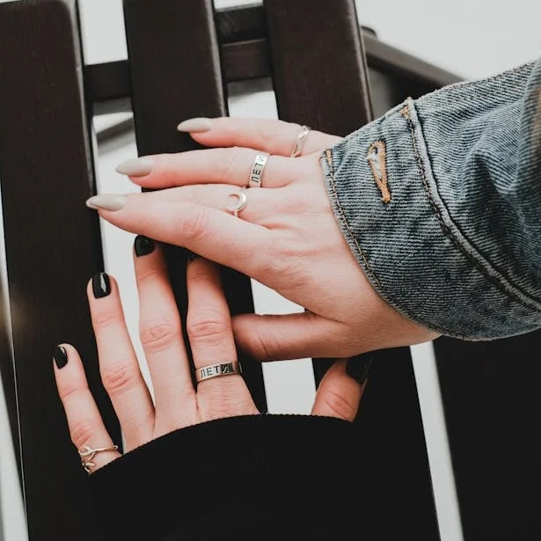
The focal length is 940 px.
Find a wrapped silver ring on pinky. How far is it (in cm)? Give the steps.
Position in the image: (91, 455)
Opposite edges: (81, 462), (117, 445)
Span in the image = √((117 − 81)² + (462 − 445)²) = 40 px
Physical span ≈ 1.7 cm
Depth = focal length × physical span / span in the image = 940 × 1.7 / 40 = 40.0 cm
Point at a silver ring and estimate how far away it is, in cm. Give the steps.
Position in the image: (217, 370)
Opposite edges: (195, 375), (239, 365)
Span in the image = √((239 − 195)² + (375 − 365)²) = 45 px
Physical span ≈ 1.9 cm
Depth = focal length × physical span / span in the image = 940 × 1.9 / 45 = 39.7 cm
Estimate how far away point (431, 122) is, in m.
0.375
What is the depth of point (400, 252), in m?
0.370
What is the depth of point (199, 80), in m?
0.414
